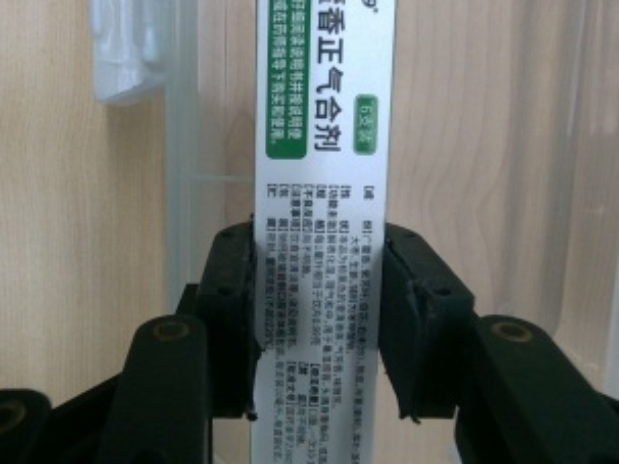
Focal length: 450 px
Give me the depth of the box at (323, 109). It's 3.7 inches away.
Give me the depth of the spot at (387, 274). It's 3.7 inches away.
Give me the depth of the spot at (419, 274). It's 3.3 inches away.
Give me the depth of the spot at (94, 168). It's 8.2 inches away.
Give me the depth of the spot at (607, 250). It's 9.4 inches away.
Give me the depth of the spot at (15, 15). It's 7.7 inches away.
